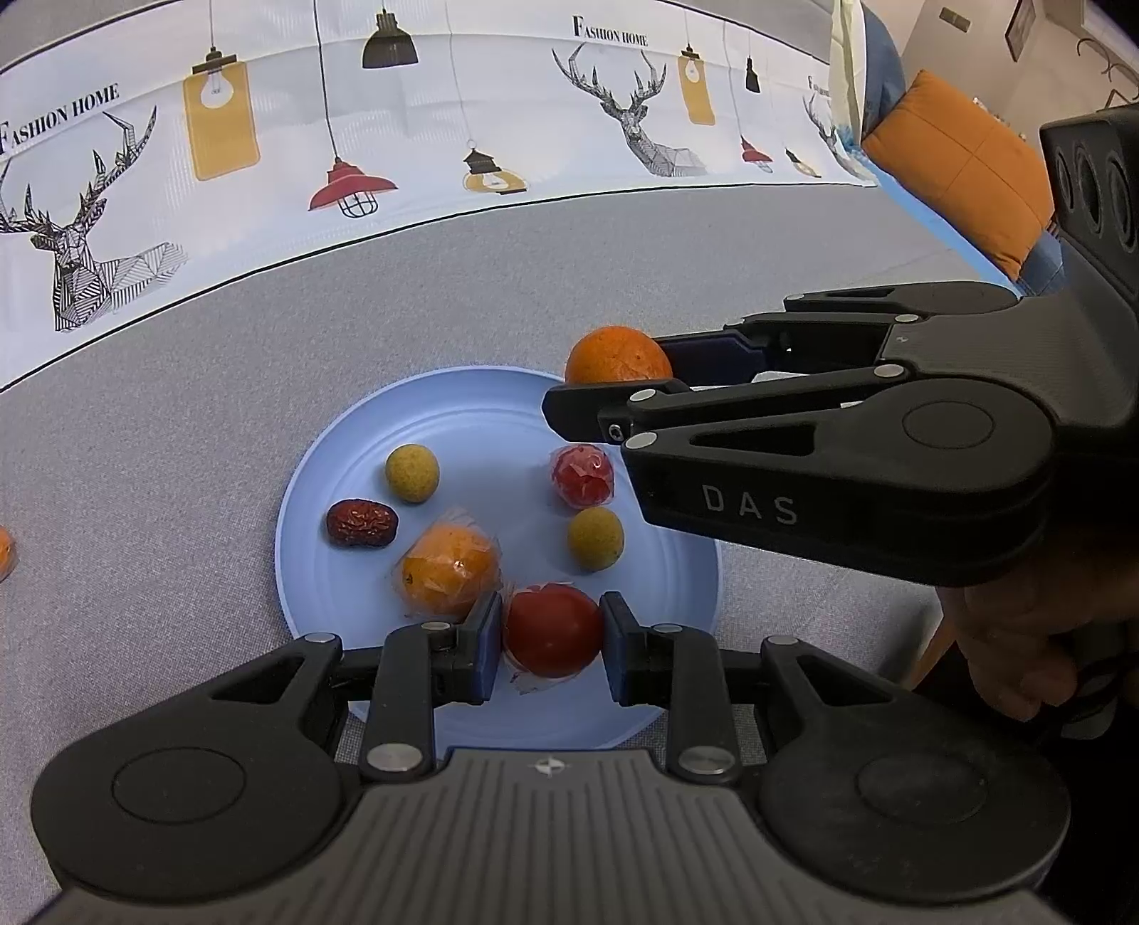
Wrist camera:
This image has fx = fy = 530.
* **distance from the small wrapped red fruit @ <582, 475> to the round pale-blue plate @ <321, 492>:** 0.124 m.
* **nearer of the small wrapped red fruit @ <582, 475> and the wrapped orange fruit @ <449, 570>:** The wrapped orange fruit.
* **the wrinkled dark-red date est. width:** 0.022 m.
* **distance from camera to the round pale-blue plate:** 0.229 m.
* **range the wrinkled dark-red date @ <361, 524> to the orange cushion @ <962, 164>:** 1.467 m.
